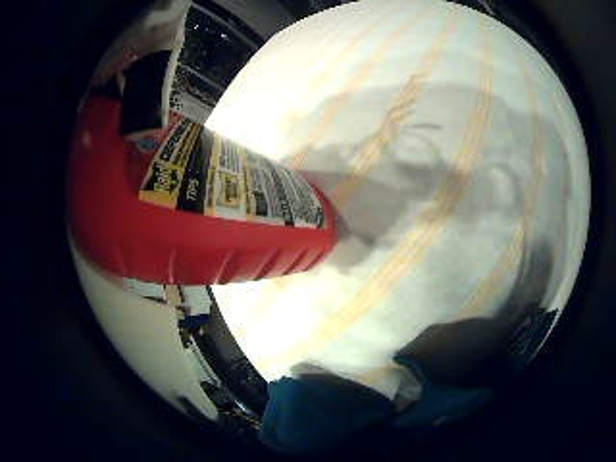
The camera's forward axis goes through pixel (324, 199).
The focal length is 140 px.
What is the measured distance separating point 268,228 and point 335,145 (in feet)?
0.321

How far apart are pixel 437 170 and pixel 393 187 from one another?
34 millimetres

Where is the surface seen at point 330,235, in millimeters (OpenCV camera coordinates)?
(2, 33, 104)

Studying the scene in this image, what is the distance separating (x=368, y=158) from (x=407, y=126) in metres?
0.043

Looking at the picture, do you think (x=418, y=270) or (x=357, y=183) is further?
(x=357, y=183)

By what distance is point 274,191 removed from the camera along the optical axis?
0.077 metres

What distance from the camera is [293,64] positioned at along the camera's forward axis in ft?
0.790

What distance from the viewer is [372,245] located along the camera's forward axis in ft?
0.311

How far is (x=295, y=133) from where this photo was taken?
0.164 metres

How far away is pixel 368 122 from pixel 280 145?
0.361 ft

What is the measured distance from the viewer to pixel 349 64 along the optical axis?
0.155 m

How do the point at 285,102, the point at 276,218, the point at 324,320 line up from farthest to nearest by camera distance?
the point at 285,102, the point at 324,320, the point at 276,218

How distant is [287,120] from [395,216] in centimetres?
17.5

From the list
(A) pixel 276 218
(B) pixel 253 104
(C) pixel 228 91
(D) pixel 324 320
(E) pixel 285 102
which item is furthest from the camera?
(C) pixel 228 91

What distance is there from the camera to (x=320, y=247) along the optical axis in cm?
9.6

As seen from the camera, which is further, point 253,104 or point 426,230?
point 253,104

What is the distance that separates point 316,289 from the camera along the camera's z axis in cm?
10.5

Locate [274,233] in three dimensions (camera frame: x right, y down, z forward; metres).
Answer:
(-0.025, 0.020, 0.063)

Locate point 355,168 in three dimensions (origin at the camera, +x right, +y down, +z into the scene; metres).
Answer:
(0.023, -0.019, 0.116)

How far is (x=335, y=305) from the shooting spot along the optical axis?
9.4 centimetres

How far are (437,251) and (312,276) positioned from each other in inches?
3.77

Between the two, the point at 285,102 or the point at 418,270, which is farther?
the point at 285,102

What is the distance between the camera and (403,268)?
0.081 metres
